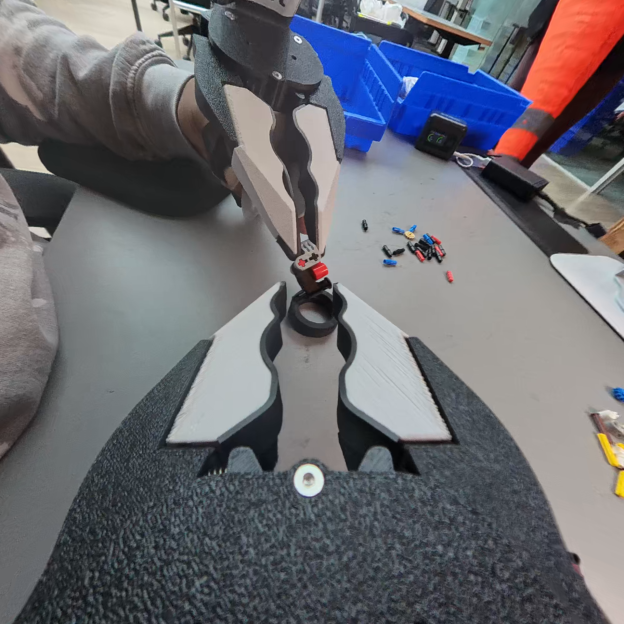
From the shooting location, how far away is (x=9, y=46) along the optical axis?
208 mm

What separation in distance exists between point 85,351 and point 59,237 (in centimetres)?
11.5

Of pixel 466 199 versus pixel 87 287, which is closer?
pixel 87 287

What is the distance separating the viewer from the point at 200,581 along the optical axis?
0.040m

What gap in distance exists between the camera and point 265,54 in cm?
15.8

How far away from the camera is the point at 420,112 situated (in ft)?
1.710

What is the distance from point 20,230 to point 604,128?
6.345m

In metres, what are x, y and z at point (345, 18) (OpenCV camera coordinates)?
(0.512, -4.470, 3.985)

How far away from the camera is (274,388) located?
7.6 cm

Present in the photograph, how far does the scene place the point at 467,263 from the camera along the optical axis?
0.325 meters

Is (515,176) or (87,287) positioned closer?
(87,287)

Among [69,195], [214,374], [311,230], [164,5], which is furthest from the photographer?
[164,5]

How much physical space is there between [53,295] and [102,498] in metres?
0.200

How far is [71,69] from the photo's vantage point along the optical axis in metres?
0.212

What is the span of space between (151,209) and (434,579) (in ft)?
1.000

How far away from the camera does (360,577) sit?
0.040 meters

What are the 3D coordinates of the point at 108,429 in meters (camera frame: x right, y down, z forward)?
(-0.114, 0.066, 0.147)
